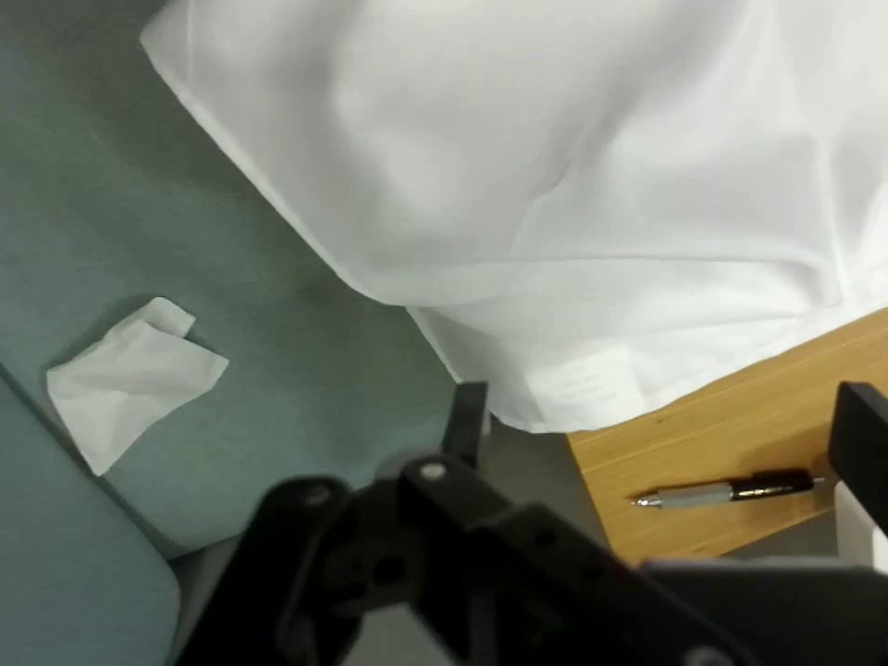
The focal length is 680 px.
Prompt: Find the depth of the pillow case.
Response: 32.6 centimetres or so.

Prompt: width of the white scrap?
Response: 12.7 centimetres wide.

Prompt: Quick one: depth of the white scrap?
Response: The camera is 60.1 centimetres from the white scrap.

